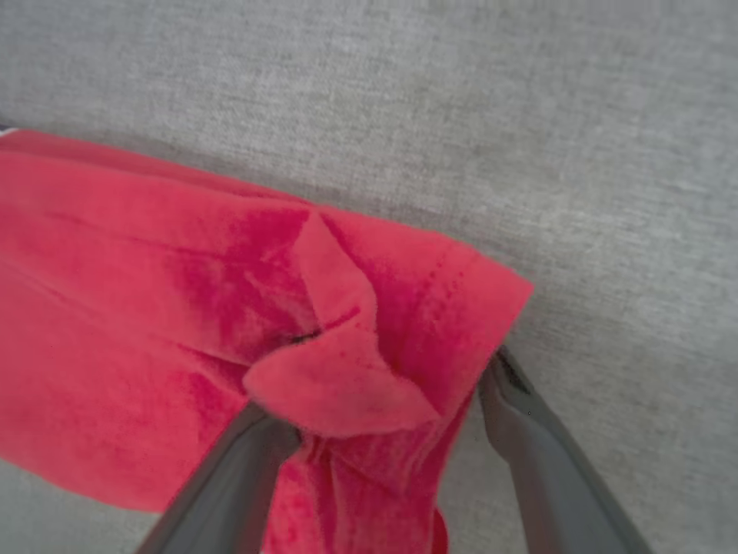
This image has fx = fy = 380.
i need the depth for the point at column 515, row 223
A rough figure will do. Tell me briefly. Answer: About 9 cm.
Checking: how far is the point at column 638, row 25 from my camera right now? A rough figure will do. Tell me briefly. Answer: Close to 8 cm.
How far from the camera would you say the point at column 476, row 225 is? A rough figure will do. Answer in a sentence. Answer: It's about 9 cm away.
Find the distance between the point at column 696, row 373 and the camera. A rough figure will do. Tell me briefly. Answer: Looks like 8 cm.
